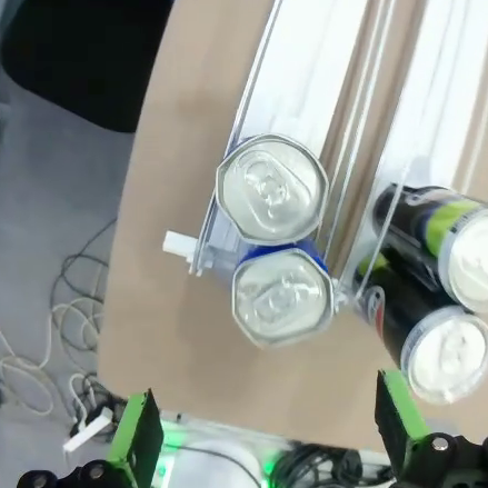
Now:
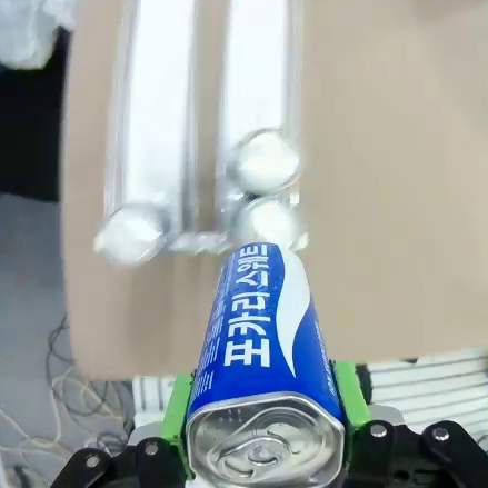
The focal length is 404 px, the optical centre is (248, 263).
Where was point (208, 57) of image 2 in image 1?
[388, 37]
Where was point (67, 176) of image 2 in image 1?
[143, 135]
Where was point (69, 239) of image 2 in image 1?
[124, 223]
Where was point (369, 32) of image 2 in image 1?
out of view
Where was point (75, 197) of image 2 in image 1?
[147, 168]
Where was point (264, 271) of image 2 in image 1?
out of view
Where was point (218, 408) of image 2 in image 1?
moved
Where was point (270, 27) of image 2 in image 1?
[476, 31]
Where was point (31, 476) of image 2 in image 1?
[5, 392]
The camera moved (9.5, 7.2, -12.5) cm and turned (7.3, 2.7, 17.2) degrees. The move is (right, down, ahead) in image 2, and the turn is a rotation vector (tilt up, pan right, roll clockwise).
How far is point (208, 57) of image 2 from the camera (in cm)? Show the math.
Match in image 1: (388, 37)
Lens distortion: too large to triangulate
Depth by eye ≈ 43.7 cm
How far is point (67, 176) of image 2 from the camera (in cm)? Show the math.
Match in image 1: (143, 135)
Lens distortion: too large to triangulate
Depth by eye ≈ 44.8 cm
